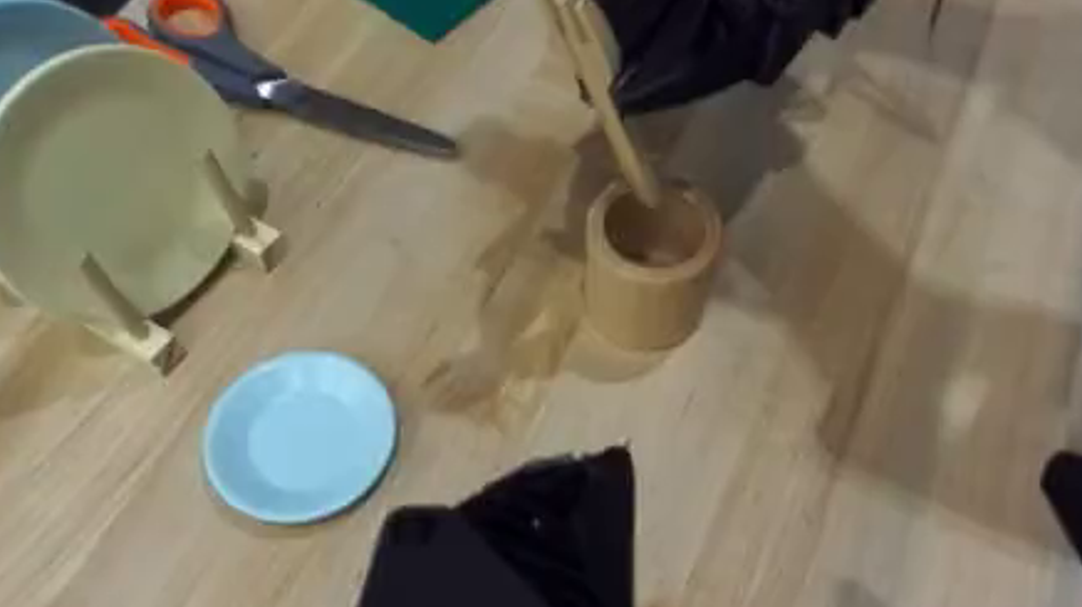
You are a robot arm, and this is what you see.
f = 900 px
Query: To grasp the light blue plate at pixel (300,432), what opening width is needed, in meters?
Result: 0.078 meters
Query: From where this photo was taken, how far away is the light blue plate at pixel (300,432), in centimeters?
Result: 38.9 centimeters
